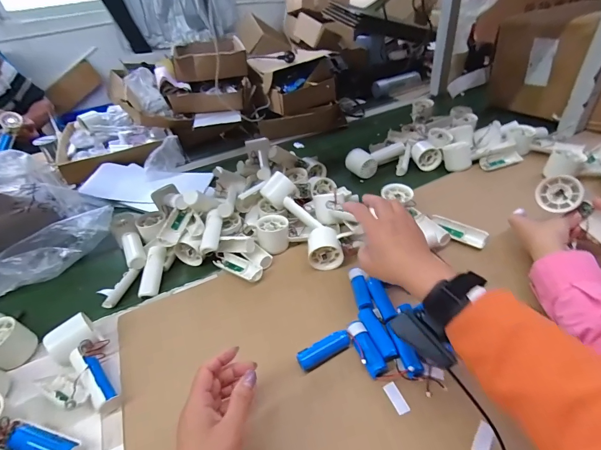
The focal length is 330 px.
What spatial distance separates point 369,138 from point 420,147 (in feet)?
0.63

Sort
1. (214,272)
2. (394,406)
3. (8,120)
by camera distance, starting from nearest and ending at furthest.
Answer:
(394,406), (214,272), (8,120)

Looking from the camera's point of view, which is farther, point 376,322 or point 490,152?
point 490,152

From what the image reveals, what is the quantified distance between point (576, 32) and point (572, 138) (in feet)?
0.79

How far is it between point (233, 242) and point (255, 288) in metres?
0.09

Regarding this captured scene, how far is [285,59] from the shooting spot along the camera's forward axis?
984 millimetres

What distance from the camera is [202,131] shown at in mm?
988

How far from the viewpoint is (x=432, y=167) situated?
78.5cm

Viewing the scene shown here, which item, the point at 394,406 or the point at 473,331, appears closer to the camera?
the point at 473,331

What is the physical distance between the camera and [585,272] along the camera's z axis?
0.41 meters

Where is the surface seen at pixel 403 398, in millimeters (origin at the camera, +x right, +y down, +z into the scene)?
(123, 209, 396)

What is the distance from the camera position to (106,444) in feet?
1.29

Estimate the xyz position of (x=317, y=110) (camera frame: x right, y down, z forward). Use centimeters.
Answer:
(5.1, -33.7, 96.8)

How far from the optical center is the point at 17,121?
42.88 inches

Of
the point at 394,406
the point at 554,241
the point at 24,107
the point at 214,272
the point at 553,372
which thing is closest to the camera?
the point at 553,372

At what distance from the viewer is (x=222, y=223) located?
62.4 centimetres

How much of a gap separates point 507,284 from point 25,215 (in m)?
0.87

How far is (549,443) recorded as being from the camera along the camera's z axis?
0.27 m

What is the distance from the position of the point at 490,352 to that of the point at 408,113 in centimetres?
85.3

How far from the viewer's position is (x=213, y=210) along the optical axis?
2.010ft

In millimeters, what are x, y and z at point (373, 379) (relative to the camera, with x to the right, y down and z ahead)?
(91, 195, 415)

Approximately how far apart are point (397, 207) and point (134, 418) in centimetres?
42.5
